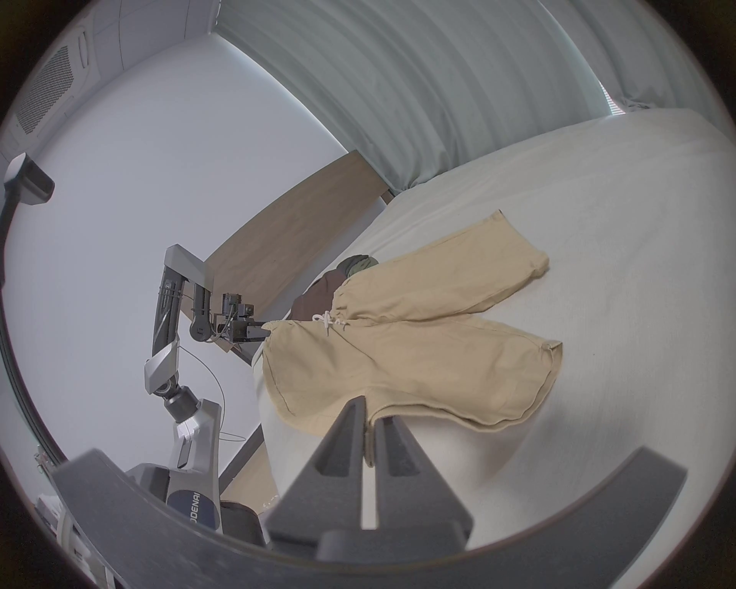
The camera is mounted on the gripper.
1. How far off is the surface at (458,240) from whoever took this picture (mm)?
395 millimeters
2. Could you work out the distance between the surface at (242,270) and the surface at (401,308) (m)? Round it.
0.92 meters
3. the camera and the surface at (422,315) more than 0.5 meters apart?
no
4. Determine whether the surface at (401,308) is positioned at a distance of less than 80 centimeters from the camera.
yes
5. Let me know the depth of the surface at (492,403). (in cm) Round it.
15 centimeters
